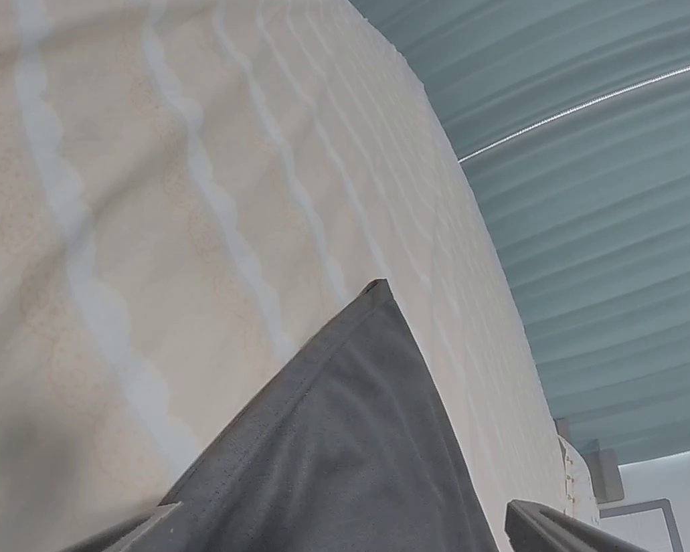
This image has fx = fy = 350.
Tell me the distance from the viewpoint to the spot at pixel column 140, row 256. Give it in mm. Close to 121 mm.
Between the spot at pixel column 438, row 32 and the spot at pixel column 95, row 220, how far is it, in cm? About 166.8 cm apart.
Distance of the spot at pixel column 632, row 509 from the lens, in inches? 40.6 in or so.
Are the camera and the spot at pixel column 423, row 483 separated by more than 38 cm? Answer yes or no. No
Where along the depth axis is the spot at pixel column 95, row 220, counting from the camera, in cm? 11.0 cm or so.
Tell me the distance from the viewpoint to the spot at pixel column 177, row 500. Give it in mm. I'd say 93 mm.
